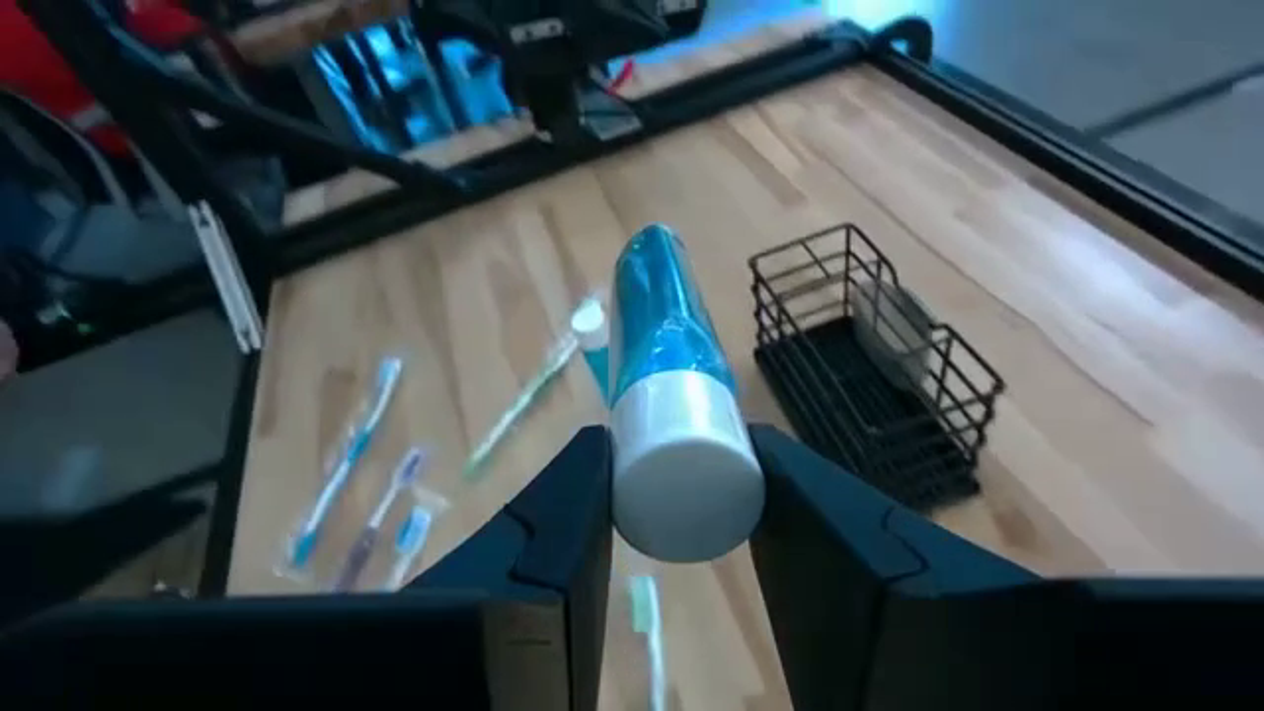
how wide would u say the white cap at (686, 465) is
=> roughly 2.0 centimeters
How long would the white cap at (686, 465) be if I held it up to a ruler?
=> roughly 2.9 centimeters
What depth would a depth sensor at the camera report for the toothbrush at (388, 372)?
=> roughly 55.5 centimeters
